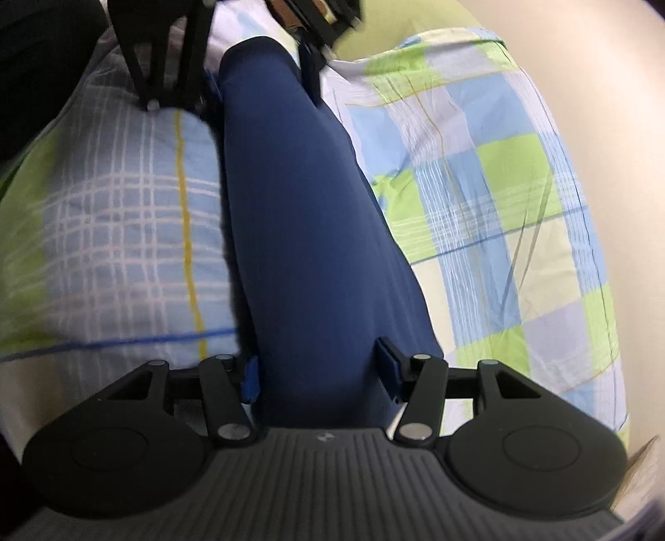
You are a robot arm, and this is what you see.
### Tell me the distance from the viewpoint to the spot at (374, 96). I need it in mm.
582 millimetres.

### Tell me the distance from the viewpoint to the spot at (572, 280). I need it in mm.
431 millimetres.

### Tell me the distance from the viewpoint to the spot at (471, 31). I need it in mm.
483 millimetres.

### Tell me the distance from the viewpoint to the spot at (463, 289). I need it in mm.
481 millimetres.

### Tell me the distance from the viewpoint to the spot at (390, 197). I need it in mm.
543 millimetres.

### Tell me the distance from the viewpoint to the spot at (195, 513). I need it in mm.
35 millimetres.

